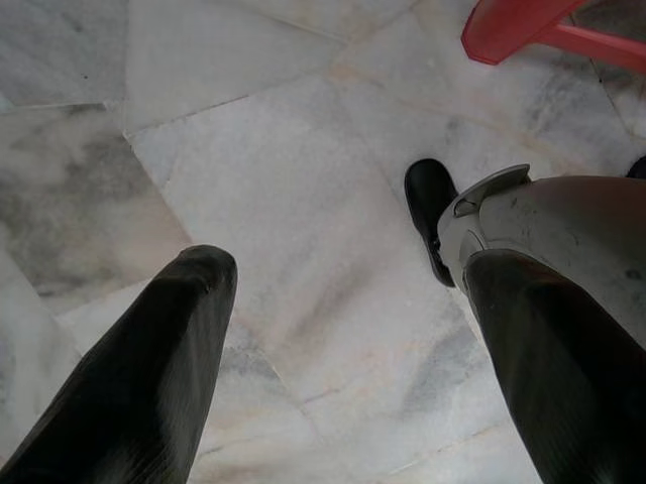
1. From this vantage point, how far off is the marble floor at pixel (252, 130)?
About 23.8 inches
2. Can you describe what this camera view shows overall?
The camera looks down past two dark gripper fingers at a pale, veined stone floor. On the right is a rounded grey-white object with a black shoe-like shape beside it. Part of a red object with a leg-like shape shows in the top right corner.
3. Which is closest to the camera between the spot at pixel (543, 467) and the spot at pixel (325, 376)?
The spot at pixel (543, 467)
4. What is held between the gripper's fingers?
Nothing; the gripper is open.
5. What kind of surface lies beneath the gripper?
It is a pale marble-like floor laid in large slabs with grey and brownish veining.
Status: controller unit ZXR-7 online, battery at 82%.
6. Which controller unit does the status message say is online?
The controller unit that is online is ZXR-7.
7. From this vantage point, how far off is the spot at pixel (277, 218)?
About 24.7 inches
